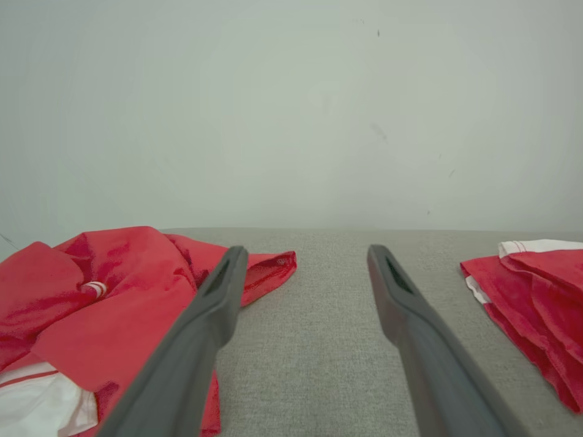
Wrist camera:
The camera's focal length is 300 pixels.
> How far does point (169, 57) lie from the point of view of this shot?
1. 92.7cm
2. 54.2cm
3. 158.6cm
2.
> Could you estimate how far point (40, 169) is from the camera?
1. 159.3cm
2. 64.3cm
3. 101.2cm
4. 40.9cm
2.
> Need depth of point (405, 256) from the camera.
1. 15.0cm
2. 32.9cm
2.
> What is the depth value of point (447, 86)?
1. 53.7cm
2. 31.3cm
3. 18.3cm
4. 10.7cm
1.
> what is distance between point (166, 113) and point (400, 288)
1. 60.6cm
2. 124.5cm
1.
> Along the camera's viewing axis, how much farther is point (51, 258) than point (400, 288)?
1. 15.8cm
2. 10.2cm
1.
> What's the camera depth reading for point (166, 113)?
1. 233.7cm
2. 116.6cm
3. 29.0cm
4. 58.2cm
4.
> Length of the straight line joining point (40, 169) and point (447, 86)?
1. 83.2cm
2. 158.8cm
1.
